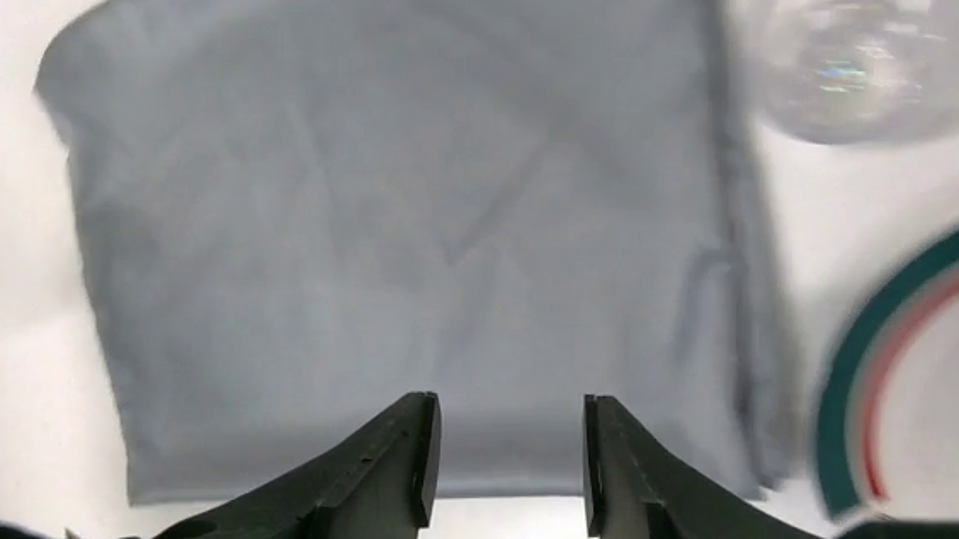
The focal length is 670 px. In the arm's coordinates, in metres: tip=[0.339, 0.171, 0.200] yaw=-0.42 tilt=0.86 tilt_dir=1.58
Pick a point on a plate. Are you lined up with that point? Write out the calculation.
Plate: at (941, 402)
Spot straight below the gripper: (692, 330)
Offset right in the image ≈ 0.102 m
Offset up in the image ≈ -0.027 m
Image right, in the arm's axes = (cos(yaw), sin(yaw)) = (cos(-0.42), sin(-0.42)) = (0.913, -0.408)
Image up, in the arm's axes = (-sin(yaw), cos(yaw)) = (0.408, 0.913)
Move = offset right · image right + offset up · image up = 0.102 · (0.913, -0.408) + (-0.027) · (0.408, 0.913) = (0.082, -0.066) m
Target = tip + move = (0.339, 0.171) + (0.082, -0.066) = (0.421, 0.105) m
Distance to move = √(0.082² + (-0.066)²) = 0.105 m
Lined up (within 0.02 m)? 0.105 ≥ 0.02, so no
